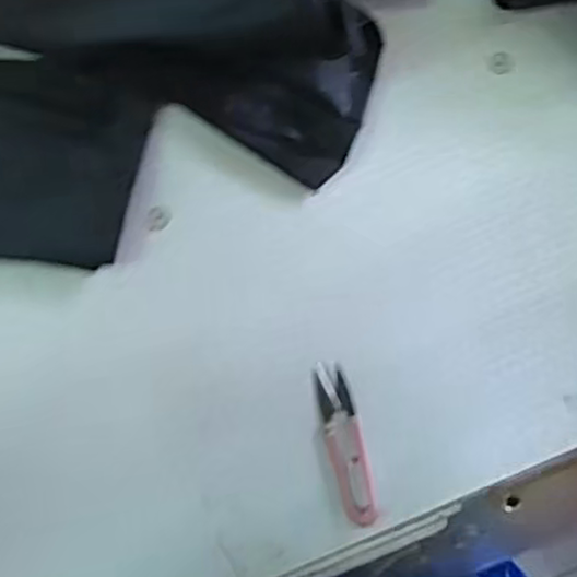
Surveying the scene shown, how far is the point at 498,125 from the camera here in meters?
0.485

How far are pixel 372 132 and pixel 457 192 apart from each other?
0.222 feet

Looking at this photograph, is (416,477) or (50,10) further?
(416,477)

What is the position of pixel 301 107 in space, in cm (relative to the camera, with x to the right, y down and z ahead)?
(0.8, -11.3, 46.8)

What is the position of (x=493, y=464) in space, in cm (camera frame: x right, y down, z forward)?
(13.2, 11.1, 51.6)

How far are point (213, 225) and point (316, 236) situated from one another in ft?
0.217

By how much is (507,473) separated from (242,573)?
0.182 m

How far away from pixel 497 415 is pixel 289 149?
0.218m

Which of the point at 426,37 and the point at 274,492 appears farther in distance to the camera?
the point at 274,492

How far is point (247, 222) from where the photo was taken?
492 millimetres

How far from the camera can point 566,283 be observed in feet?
1.645

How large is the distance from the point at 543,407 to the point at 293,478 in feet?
0.547

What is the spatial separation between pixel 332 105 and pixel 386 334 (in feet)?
0.492

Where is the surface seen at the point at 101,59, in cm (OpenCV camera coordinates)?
(-11.4, -14.0, 45.6)

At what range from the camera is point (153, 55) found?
1.505 ft

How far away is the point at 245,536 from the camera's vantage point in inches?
20.55

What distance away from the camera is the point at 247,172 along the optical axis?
48.3cm

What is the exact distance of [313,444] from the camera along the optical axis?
0.511 meters

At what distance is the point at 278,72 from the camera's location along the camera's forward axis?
461mm

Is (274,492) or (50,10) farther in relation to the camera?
(274,492)

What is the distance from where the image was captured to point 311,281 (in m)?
0.497
